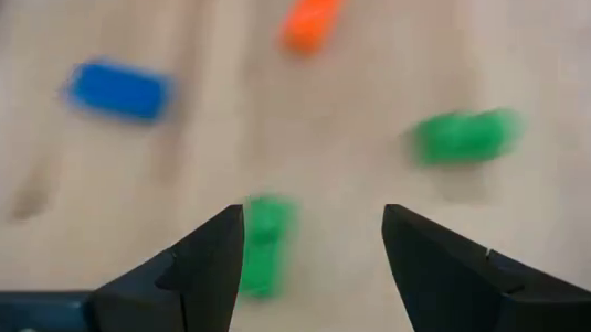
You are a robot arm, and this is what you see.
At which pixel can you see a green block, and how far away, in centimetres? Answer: x=264, y=246, 22 cm
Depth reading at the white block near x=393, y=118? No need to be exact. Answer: Not in the image.
